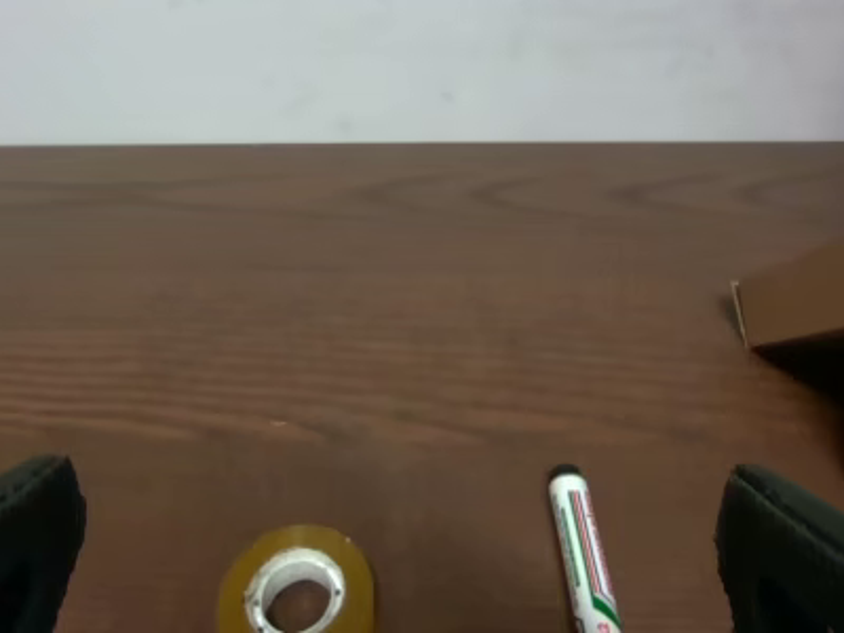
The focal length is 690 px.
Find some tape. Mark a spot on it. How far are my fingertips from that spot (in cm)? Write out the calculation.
Where the fingertips would meet: at (388, 496), depth ≈ 9.5 cm
Tape: at (300, 551), depth ≈ 25.2 cm
Ahead = object depth - fingertip depth = 25.2 - 9.5 = 15.7 cm
Right of the fingertips ≈ -3.4 cm
Down from the fingertips ≈ 7.6 cm
Total distance = sqrt(ahead^2 + right^2 + down^2) = sqrt(15.7^2 + (-3.4)^2 + 7.6^2) = 17.8 cm
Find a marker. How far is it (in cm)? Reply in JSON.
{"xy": [568, 492], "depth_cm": 27.5}
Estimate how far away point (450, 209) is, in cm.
50.8
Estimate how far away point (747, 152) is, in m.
0.585
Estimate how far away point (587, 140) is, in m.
0.590
